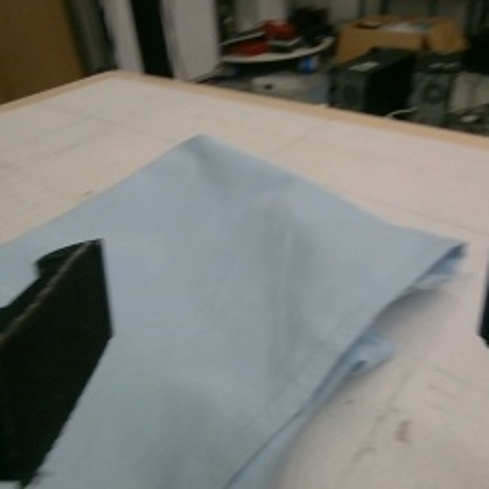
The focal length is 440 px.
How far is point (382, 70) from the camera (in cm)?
166.9
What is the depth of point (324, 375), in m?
0.18
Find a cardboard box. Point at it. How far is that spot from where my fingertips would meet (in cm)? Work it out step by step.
Where the fingertips would meet: pixel (284, 268), depth ≈ 11.2 cm
Cardboard box: pixel (382, 31), depth ≈ 246.9 cm
Ahead = object depth - fingertip depth = 246.9 - 11.2 = 235.7 cm
Right of the fingertips ≈ 73.6 cm
Down from the fingertips ≈ -119.2 cm
Straight-line distance = √(ahead² + right² + down²) = √(235.7² + 73.6² + (-119.2)²) = 274.2 cm
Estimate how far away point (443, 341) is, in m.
0.22
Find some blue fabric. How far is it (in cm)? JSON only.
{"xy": [259, 269], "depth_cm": 25.2}
